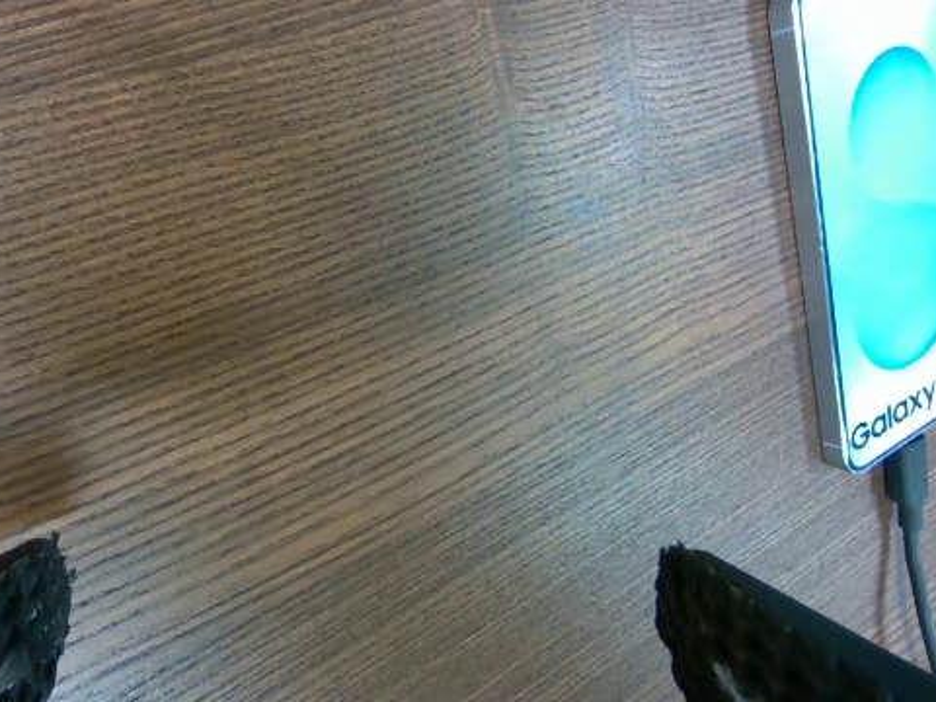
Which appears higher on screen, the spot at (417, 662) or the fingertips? the fingertips
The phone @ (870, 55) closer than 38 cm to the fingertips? yep
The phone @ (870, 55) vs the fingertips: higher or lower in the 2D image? higher
